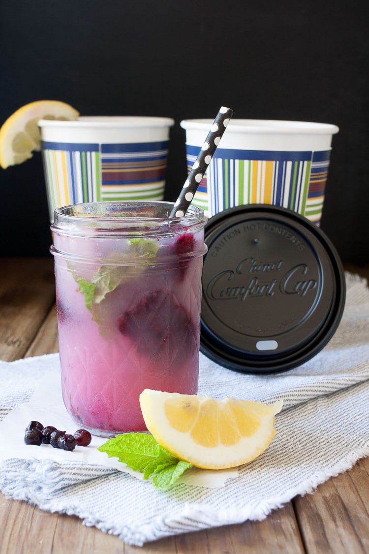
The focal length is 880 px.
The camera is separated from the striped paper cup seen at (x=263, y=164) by 511 millimeters.
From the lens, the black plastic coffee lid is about 486 millimeters away.
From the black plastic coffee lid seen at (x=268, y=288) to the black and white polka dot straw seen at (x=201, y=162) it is 102 millimeters.
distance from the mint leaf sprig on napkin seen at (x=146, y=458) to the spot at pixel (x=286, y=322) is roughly 139 millimeters
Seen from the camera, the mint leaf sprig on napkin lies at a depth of 372 millimeters.
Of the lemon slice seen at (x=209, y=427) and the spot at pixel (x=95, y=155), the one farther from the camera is the spot at pixel (x=95, y=155).
